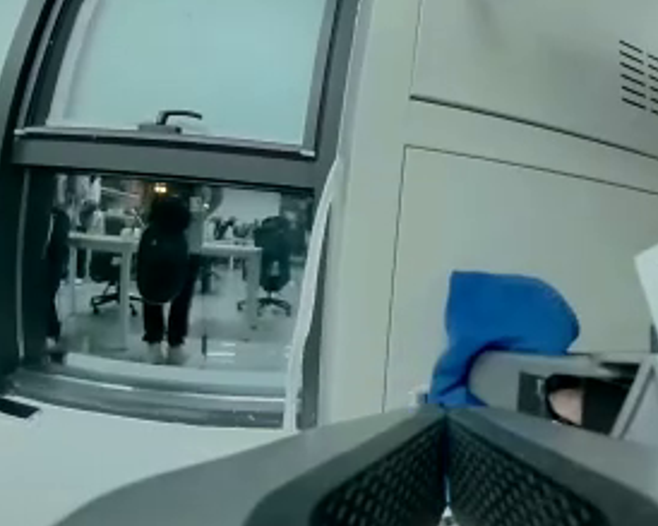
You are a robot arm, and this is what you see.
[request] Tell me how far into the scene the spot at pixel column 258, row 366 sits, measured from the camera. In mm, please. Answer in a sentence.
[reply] The spot at pixel column 258, row 366 sits 1067 mm from the camera.
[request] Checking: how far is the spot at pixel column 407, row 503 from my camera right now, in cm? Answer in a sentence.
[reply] The camera is separated from the spot at pixel column 407, row 503 by 8.9 cm.
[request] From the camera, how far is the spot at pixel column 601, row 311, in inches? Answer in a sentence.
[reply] The distance between the lens and the spot at pixel column 601, row 311 is 8.3 in.
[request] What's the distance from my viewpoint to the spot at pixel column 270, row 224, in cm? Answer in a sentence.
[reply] Along the camera's viewing axis, the spot at pixel column 270, row 224 is 101.9 cm out.
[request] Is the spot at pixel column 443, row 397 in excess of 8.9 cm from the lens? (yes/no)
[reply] Yes.
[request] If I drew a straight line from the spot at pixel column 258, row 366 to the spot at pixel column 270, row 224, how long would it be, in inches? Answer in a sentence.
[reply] The Euclidean distance from the spot at pixel column 258, row 366 to the spot at pixel column 270, row 224 measures 15.8 in.
